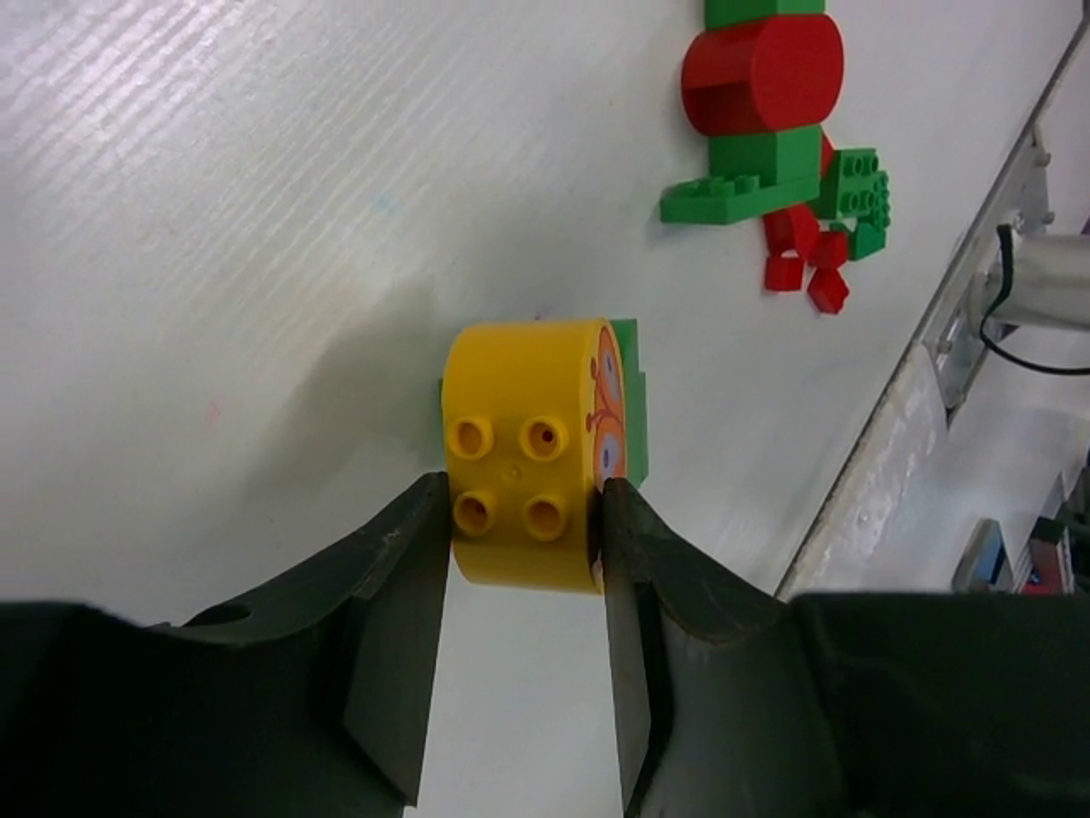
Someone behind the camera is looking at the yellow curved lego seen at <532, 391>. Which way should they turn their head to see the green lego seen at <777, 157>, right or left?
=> right
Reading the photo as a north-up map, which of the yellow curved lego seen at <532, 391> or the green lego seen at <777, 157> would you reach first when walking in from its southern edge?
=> the yellow curved lego
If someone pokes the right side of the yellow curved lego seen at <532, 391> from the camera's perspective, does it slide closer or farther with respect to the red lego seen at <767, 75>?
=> farther
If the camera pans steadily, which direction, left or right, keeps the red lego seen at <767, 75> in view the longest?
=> right
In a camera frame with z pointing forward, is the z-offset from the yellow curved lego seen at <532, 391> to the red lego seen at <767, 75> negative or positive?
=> positive
